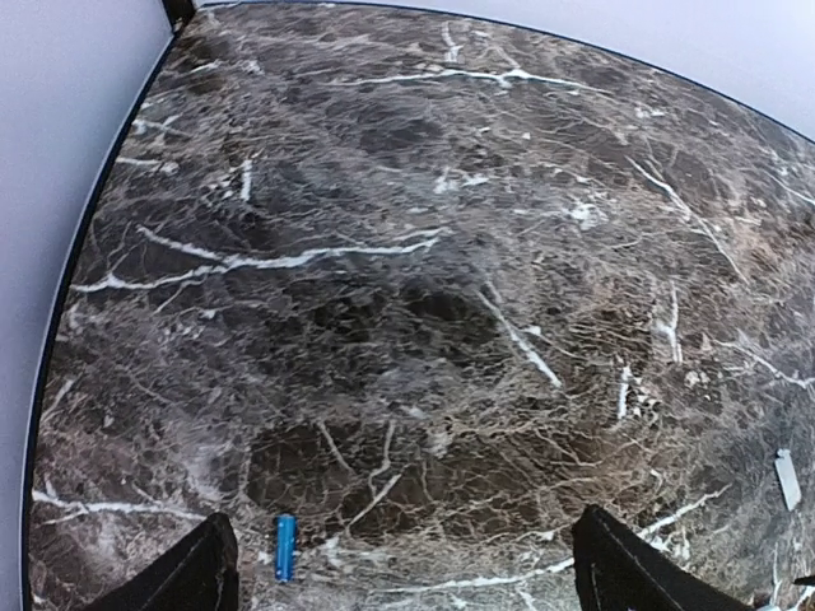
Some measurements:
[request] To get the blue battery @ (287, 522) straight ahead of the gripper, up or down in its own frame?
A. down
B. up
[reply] A
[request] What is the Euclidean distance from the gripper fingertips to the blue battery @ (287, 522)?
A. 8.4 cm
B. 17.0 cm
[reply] B
